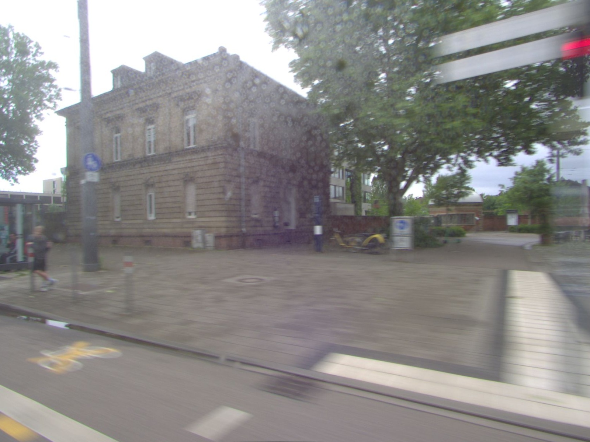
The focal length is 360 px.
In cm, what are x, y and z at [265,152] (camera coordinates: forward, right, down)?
(2223, -183, -406)

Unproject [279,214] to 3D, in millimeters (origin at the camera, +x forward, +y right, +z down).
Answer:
(23193, -1041, -390)

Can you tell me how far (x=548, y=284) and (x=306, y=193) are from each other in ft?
59.1

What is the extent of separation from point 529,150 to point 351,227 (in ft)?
48.1

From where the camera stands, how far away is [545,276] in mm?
11284

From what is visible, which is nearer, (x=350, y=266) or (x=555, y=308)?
(x=555, y=308)

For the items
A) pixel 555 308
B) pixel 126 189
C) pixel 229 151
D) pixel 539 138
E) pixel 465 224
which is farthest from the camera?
pixel 465 224

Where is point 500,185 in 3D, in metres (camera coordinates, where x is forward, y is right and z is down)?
(57.54, 31.59, -5.21)

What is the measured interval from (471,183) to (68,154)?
35730mm

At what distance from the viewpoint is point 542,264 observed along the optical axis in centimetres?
1490

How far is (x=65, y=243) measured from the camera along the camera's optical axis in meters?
26.3

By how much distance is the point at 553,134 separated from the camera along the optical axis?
2232cm

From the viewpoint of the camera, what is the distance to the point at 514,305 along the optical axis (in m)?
7.02

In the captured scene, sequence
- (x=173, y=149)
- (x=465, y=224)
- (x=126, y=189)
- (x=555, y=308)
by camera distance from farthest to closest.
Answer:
(x=465, y=224) → (x=126, y=189) → (x=173, y=149) → (x=555, y=308)

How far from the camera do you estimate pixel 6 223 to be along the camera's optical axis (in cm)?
1486

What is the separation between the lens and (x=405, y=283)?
31.1 feet

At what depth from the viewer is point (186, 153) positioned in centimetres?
2002

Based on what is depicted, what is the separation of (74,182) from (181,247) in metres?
12.3

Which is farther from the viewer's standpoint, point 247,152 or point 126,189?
point 126,189

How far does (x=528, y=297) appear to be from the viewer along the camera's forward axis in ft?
25.9

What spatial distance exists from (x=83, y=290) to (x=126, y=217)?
15.8 meters

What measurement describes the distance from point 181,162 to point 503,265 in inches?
649

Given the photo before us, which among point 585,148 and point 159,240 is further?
point 159,240
